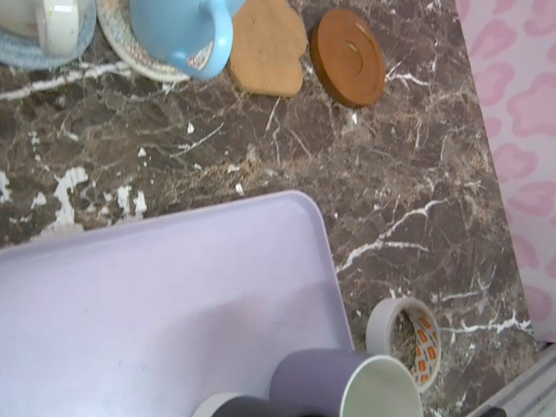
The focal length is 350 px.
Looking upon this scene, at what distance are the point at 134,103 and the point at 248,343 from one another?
0.215 metres

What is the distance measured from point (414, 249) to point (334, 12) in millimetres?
280

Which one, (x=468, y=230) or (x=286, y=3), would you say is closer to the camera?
(x=286, y=3)

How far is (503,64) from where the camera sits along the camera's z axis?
2.261ft

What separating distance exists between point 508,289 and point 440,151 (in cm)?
22.2

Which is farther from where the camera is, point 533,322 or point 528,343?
point 533,322

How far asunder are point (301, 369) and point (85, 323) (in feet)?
0.572

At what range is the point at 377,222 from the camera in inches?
17.31

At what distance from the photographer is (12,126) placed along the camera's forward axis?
22.1cm

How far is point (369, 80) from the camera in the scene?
1.527 ft

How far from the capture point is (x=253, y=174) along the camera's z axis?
1.126 ft

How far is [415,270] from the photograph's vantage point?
466 millimetres

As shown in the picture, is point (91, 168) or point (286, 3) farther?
point (286, 3)

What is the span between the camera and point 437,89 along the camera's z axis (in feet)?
1.887

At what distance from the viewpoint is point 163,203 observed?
281mm

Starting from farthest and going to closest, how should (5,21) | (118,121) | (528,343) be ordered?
(528,343) > (118,121) > (5,21)

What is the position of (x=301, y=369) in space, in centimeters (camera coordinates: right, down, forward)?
(1.7, 12.5, 28.6)

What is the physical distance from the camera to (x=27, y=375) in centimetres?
19.1

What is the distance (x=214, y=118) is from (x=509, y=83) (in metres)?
0.565

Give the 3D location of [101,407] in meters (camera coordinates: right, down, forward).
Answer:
(-0.123, 0.132, 0.216)

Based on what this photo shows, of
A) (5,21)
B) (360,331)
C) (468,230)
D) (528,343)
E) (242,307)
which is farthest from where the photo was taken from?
(528,343)

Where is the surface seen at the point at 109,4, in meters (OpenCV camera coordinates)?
(-0.139, -0.156, 0.281)

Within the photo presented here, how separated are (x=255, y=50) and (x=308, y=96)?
3.05 inches
